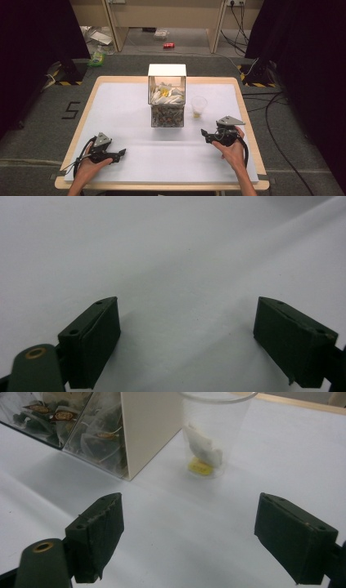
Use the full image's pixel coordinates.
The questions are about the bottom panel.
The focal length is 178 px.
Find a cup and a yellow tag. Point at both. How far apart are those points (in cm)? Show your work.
Cup: pixel (212, 431), depth ≈ 15.0 cm
Yellow tag: pixel (200, 466), depth ≈ 19.6 cm
Offset across the image ≈ 2.5 cm
Depth offset = 19.6 − 15.0 = 4.6 cm
Straight-line distance = √(offset across the image² + depth offset²) = √(2.5² + 4.6²) = 5.2 cm
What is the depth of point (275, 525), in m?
0.080
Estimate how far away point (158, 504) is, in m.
0.190
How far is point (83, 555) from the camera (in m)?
0.064
